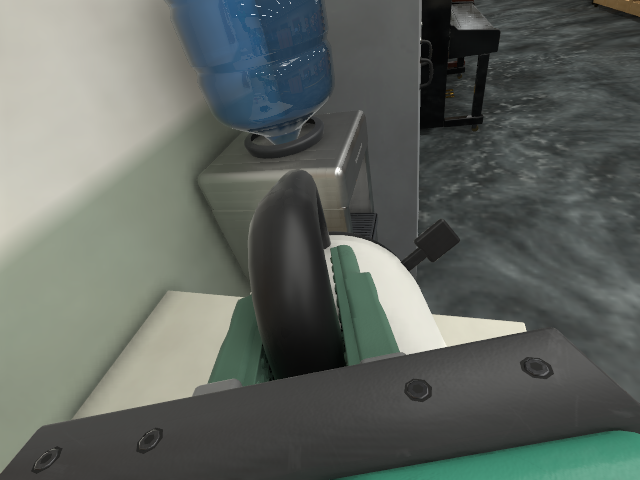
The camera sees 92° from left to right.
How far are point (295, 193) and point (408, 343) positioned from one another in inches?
3.39

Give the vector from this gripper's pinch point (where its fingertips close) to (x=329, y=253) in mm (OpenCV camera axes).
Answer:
(12, -5, 68)

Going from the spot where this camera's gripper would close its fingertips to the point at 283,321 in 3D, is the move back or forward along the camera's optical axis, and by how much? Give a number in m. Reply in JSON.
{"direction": "back", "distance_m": 0.070}

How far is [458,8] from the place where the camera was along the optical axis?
2947 millimetres

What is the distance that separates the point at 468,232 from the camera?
1737mm

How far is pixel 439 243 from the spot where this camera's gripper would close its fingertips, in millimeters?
141

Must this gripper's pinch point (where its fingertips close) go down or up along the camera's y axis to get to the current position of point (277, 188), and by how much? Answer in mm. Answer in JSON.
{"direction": "up", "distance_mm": 35}

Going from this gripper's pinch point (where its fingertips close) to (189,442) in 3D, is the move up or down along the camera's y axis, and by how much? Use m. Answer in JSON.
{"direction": "down", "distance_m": 0.021}

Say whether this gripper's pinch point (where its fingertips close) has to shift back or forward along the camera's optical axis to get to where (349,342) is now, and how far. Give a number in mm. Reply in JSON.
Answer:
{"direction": "back", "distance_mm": 64}

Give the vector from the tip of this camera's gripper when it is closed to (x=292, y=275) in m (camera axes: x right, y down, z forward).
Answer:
(-0.002, -0.006, -0.069)

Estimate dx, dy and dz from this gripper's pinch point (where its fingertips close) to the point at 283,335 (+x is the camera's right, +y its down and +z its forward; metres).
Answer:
(-0.004, 0.010, -0.070)

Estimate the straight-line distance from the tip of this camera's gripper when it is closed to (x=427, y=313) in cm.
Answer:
8.9

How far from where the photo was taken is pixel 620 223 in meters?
1.575

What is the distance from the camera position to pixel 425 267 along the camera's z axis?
160.9 cm

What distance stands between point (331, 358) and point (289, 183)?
6.9 centimetres

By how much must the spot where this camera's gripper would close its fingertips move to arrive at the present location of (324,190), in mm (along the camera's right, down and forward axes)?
(14, -110, 435)

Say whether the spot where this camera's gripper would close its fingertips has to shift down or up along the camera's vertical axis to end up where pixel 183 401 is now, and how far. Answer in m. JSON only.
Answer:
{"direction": "down", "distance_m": 0.019}

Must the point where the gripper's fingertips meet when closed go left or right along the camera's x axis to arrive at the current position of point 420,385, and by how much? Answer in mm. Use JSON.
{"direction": "right", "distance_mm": 23}

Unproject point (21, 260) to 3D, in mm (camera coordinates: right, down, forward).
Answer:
(-368, 25, 379)

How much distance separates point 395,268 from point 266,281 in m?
0.157
